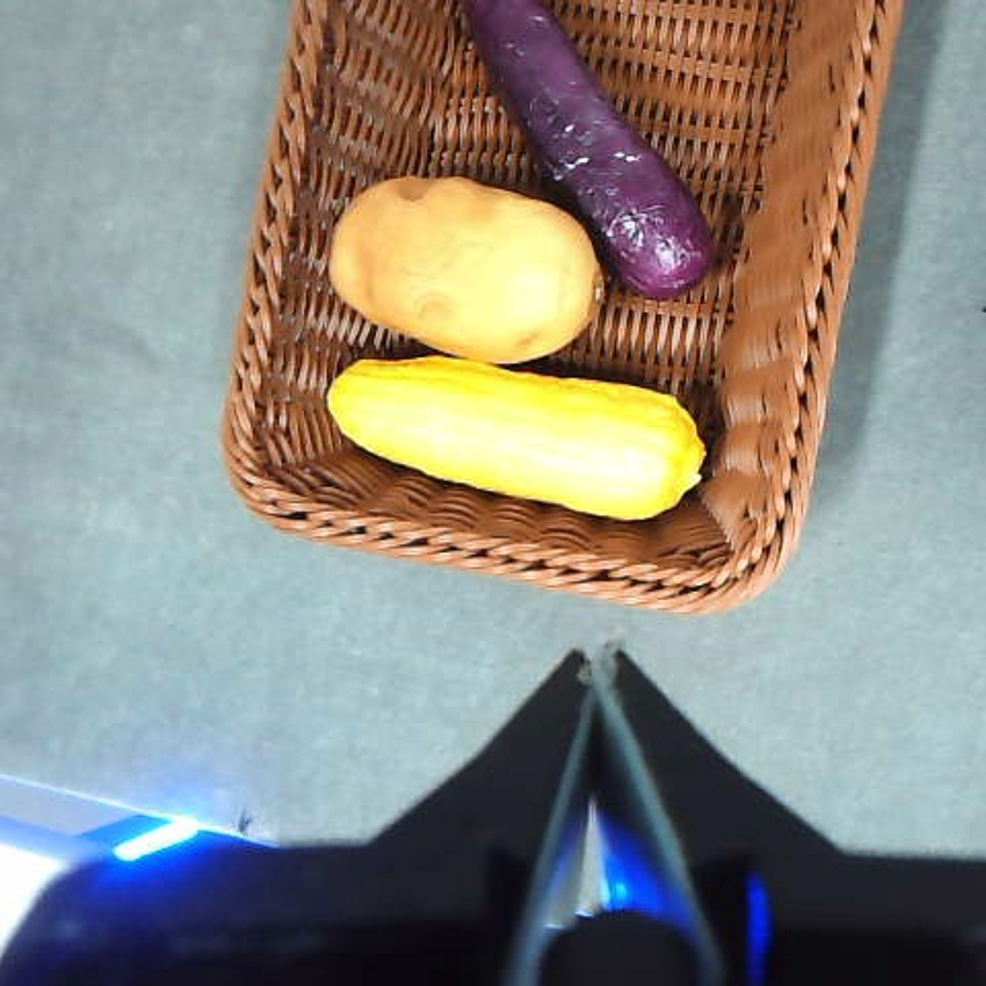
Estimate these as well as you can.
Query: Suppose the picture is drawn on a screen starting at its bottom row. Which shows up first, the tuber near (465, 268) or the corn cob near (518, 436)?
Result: the corn cob
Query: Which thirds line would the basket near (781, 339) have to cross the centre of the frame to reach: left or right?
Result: left
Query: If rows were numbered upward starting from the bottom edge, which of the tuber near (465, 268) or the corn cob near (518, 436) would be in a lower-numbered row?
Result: the corn cob
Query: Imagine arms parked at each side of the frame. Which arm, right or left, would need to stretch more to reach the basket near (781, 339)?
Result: left
